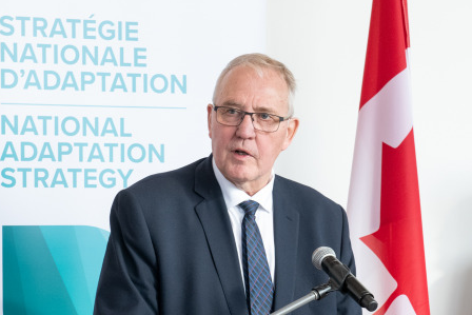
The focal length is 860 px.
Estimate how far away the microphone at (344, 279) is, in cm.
183.8
